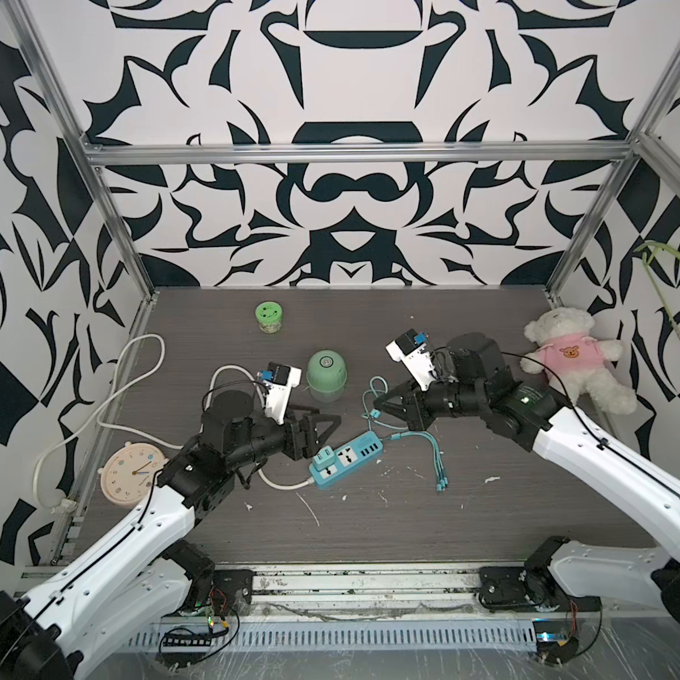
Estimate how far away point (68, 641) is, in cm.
40.6
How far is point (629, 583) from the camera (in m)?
0.518
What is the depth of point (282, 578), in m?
0.773
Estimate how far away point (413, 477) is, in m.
0.887
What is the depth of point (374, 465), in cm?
89.8
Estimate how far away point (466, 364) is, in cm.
58.4
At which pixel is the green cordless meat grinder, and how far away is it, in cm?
(327, 374), 92.4 cm
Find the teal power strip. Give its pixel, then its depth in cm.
(361, 449), 89.4 cm
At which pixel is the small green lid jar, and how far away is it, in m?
(268, 313), 1.098 m
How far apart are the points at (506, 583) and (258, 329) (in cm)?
76.3
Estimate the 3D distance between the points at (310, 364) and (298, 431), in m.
0.306
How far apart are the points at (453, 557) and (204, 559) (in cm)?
44.4
